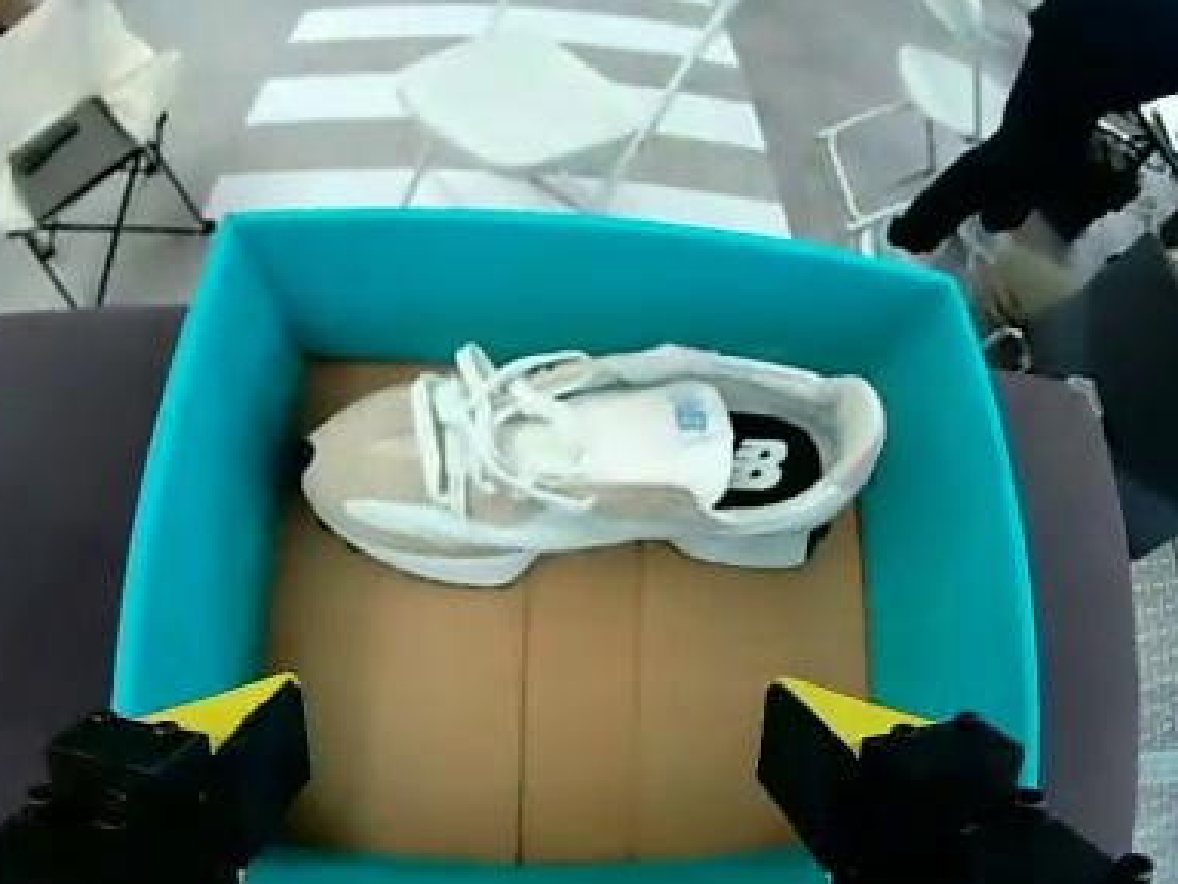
- To widen the gap between the black insole and the shoe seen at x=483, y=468 by moving only the shoe, should it be shoved left or right in the image?
- left
- To stop the tongue from being pushed sideways into the shoe, which side of the tongue should a stopper go on, right or left, as the camera sees it?
- left
- If this photo were flipped left-to-right, on which side would the black insole appear, left or right?
- left
